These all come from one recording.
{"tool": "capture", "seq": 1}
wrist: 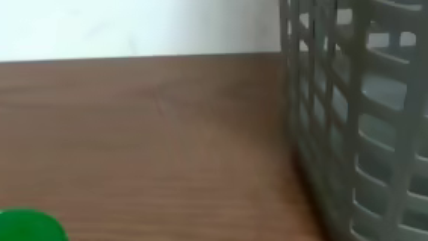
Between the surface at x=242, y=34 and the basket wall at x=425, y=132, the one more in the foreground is the basket wall at x=425, y=132.
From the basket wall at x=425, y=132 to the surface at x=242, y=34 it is 42.3 cm.
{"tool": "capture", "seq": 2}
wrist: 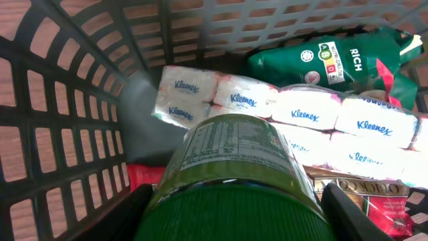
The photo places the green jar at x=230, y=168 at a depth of 7.1 cm.
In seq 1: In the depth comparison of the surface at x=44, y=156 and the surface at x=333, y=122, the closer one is the surface at x=333, y=122.
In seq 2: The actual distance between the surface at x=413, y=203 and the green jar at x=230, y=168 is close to 31.4 cm.
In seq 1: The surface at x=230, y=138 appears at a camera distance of 46.6 cm.
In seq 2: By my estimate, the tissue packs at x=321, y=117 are 17.8 cm from the camera.
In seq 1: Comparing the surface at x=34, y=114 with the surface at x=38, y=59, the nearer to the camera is the surface at x=34, y=114.
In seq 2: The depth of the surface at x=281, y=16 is 20.6 cm.
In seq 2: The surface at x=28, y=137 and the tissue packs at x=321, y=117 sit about 19.5 cm from each other.
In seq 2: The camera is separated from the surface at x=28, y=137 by 11.0 cm.
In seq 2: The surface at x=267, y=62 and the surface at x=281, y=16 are 4.9 cm apart.
